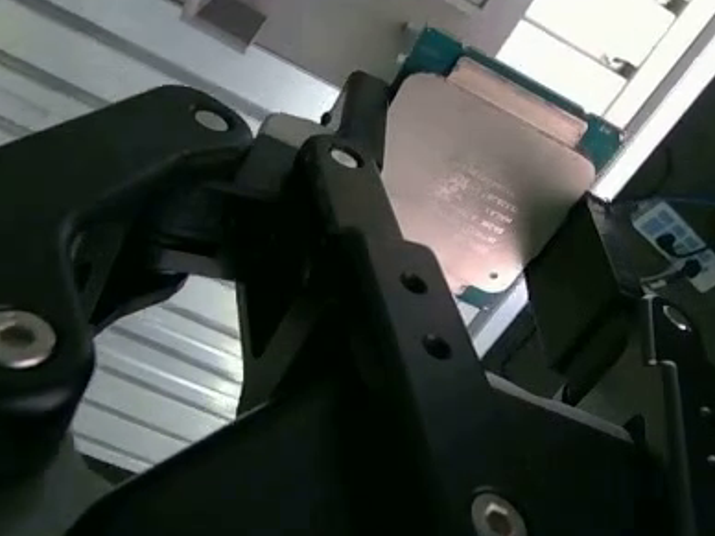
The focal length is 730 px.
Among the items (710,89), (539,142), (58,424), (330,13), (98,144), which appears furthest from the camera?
(710,89)

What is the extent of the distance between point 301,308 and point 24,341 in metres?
0.037

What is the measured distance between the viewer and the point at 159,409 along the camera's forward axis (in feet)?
1.817

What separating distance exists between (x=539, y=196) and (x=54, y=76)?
33.9 centimetres

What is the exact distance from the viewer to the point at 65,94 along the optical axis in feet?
1.335

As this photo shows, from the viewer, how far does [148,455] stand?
58.8 centimetres

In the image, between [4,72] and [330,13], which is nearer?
[330,13]

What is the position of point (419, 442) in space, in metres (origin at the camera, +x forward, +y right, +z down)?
(0.066, 0.006, 0.016)

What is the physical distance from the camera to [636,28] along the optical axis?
345 mm

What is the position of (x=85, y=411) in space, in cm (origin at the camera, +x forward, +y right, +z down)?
(56.3, -19.7, 10.4)

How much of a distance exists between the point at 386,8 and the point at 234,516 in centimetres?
32.1

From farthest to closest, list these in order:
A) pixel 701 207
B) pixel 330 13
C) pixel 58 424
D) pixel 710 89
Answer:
1. pixel 701 207
2. pixel 710 89
3. pixel 330 13
4. pixel 58 424

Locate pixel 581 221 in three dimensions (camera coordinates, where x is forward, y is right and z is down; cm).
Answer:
(13.9, 4.4, -0.9)

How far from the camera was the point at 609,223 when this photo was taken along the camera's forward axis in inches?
5.41

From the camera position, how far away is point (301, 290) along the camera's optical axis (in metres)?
0.097

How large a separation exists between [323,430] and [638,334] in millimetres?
60

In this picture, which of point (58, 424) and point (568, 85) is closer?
point (58, 424)

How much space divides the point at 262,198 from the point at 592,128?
6.7 cm

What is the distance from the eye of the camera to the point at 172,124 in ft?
0.325

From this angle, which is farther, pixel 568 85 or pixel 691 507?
pixel 568 85

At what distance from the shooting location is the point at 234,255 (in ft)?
0.350

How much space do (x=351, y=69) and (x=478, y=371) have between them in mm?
314

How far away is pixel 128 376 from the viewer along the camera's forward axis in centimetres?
53.6
